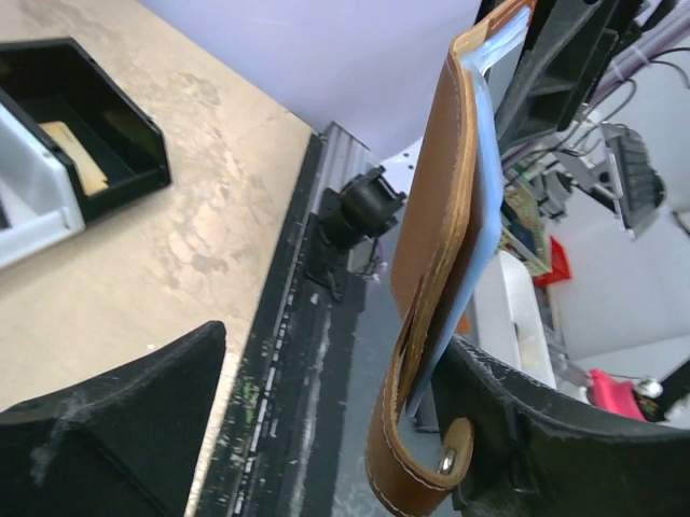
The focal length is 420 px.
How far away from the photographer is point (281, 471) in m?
0.45

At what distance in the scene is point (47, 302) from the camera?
1.283 feet

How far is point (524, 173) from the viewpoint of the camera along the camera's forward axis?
1419mm

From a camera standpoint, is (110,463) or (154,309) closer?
(110,463)

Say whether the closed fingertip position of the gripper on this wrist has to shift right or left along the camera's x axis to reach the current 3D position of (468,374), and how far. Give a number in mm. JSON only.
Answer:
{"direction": "right", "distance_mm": 36}

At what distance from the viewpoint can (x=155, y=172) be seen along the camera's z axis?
48.5cm

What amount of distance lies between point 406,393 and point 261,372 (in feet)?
1.35

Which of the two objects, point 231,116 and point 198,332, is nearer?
point 198,332

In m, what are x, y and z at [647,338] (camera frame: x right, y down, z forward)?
(1.731, 0.447, 2.417)

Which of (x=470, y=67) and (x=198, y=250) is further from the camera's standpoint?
(x=198, y=250)

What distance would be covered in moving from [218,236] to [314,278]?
14.8cm

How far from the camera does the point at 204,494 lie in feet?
1.30

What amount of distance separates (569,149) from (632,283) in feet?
7.52

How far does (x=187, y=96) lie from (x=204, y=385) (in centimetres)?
62.7

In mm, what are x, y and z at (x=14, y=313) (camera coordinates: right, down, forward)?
(-300, 46, 370)

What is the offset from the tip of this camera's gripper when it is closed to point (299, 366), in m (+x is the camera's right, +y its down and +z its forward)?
(-0.056, 0.107, 0.380)

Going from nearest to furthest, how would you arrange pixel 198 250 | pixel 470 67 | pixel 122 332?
pixel 470 67 < pixel 122 332 < pixel 198 250

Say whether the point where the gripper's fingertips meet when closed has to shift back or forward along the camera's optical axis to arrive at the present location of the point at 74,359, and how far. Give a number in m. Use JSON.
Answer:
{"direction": "forward", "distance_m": 0.234}

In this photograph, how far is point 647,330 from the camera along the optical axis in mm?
2439

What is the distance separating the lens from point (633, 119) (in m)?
2.38

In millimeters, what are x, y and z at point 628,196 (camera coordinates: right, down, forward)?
(436, -103, 651)

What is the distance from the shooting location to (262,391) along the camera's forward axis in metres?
0.48

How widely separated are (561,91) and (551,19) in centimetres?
4.4

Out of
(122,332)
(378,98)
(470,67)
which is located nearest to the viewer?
(470,67)

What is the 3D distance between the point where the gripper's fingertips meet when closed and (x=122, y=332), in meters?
0.35

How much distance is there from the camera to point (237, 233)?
0.57 meters

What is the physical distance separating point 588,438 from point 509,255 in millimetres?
875
